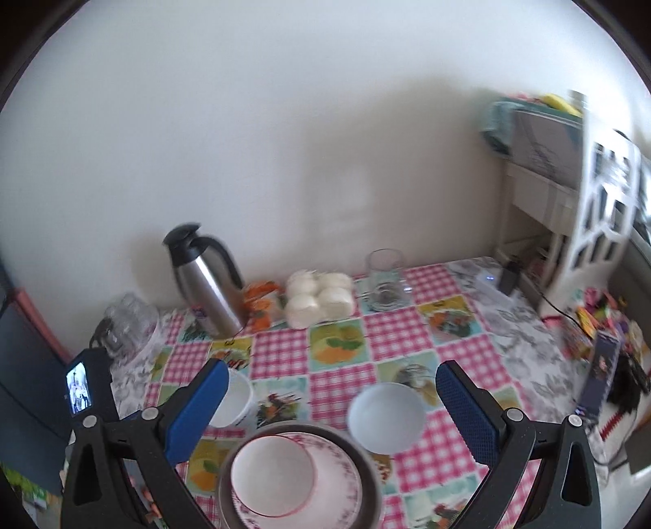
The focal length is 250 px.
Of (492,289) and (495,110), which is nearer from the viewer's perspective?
(495,110)

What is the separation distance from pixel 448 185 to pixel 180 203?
2.201 ft

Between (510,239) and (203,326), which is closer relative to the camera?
(203,326)

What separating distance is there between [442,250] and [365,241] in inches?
9.20

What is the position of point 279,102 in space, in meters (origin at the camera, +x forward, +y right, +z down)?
(0.406, -0.104, -0.380)

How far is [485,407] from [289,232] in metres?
0.58

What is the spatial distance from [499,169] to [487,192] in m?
0.08

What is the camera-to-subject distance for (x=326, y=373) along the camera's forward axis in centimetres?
44.9

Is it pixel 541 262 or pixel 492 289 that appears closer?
pixel 492 289

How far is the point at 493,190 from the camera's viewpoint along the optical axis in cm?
54.6

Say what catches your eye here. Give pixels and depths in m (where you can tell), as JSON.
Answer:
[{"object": "pale blue round bowl", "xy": [385, 417], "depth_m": 0.341}, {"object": "grey metal plate", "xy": [372, 494], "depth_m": 0.229}, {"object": "red-rimmed white bowl", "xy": [272, 474], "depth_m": 0.257}, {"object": "pink-patterned plate", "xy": [346, 480], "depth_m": 0.262}, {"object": "glass mug", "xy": [387, 280]}]

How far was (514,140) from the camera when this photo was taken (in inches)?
15.06

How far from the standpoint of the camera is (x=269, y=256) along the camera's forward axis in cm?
63.2

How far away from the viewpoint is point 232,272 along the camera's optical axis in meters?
0.47

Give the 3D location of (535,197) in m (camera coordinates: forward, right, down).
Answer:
(0.410, 0.482, -0.211)

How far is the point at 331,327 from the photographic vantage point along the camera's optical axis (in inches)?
20.90

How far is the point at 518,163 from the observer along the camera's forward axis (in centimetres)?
42.3

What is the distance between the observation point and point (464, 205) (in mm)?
575
